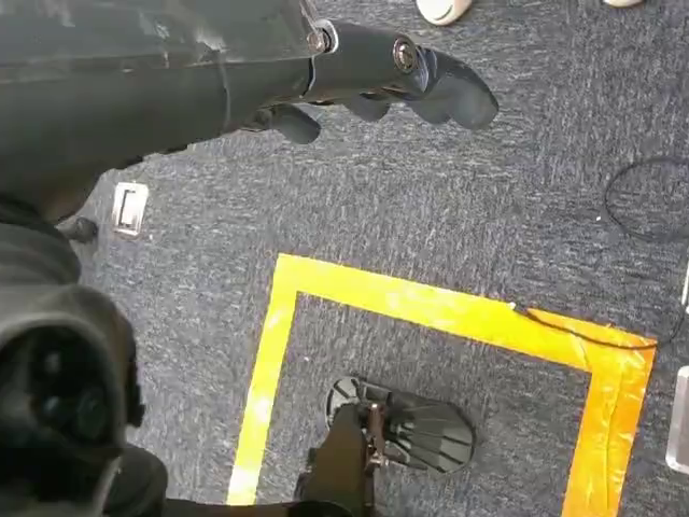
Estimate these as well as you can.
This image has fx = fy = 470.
Quick check: how far is the point at (363, 368) from the point at (159, 421)? I need it in mm.
Answer: Approximately 512 mm.
Does the point at (257, 492) sit beyond the 2000 mm mark from the camera? Write 1 for yes and 0 for no.
Answer: 0
How far apart, point to point, are the point at (257, 492) and the point at (631, 289)? I need it in mm.
Answer: Straight line: 714 mm.
I want to know how far the point at (663, 138) is from the point at (566, 459). I need it in mm.
Answer: Roughly 450 mm.
what is distance of the point at (663, 138) to the camera
I need it in mm.
Answer: Somewhere near 595 mm.
Please tell me the depth of the point at (159, 421) as seen from the camera. I need it in mm.
Answer: The camera is 1014 mm from the point at (159, 421).
What's the depth to the point at (566, 459)? I need it in mm.
Answer: Approximately 605 mm.
Tell me whether the point at (363, 368) is closer to the camera than the point at (631, 289). Write 1 for yes and 0 for no.
Answer: 0
